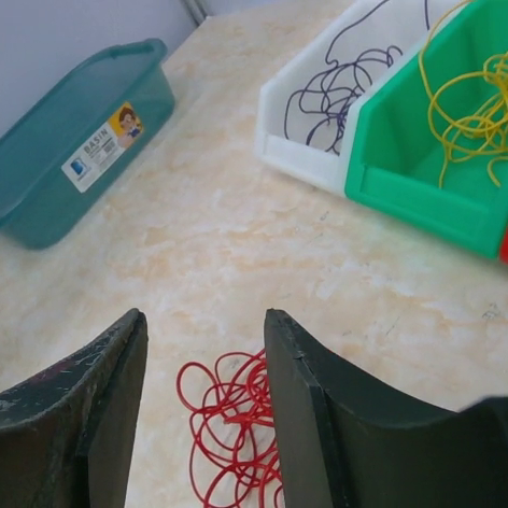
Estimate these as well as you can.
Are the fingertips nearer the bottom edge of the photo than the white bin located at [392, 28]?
Yes
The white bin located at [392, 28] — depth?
40.8 centimetres
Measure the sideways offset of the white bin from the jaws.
Right 15.7 centimetres
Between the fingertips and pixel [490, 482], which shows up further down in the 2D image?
Pixel [490, 482]
